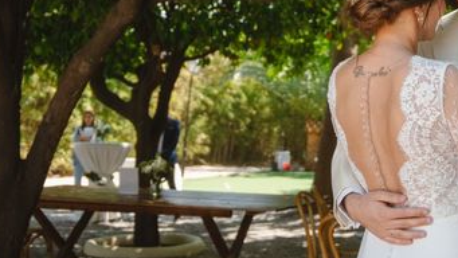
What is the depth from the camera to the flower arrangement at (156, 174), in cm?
857.8
